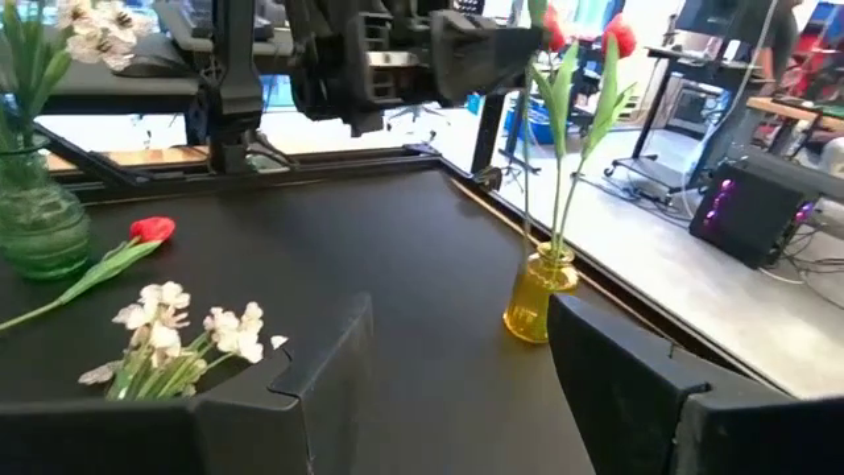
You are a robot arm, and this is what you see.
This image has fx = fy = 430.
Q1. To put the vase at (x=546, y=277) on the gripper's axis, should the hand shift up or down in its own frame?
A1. down

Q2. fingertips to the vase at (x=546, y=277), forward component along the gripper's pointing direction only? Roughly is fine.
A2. 0.27 m

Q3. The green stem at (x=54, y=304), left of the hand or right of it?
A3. left

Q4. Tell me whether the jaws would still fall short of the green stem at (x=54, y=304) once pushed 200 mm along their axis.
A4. yes

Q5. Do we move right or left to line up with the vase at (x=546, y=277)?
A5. right

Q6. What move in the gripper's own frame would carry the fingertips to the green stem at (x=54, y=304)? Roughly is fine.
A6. 0.35 m left; 0.14 m down; 0.24 m forward

